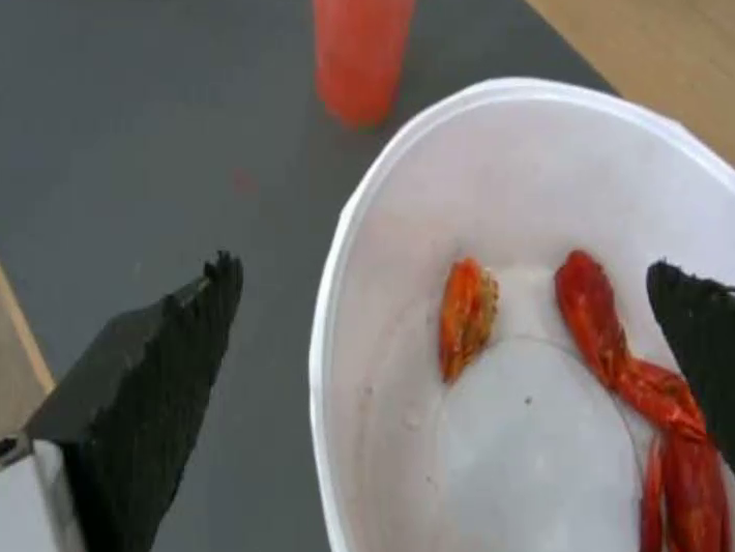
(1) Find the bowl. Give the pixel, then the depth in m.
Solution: (533, 174), 0.269 m
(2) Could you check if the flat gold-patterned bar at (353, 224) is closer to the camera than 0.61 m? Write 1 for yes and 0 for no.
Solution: No flat gold-patterned bar visible
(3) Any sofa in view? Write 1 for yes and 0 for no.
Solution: 0
